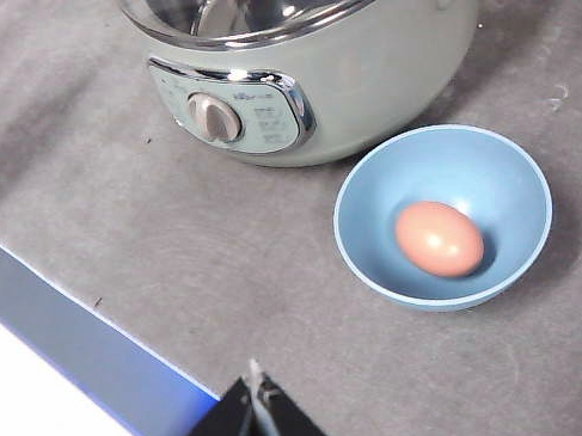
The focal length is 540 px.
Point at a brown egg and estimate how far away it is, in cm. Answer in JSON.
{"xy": [440, 237], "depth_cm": 33.2}
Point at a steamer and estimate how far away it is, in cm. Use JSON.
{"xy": [342, 84], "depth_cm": 33.0}
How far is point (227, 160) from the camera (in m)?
0.457
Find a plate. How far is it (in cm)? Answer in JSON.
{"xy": [378, 239], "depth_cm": 36.3}
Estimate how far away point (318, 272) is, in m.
0.389
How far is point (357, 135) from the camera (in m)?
0.371
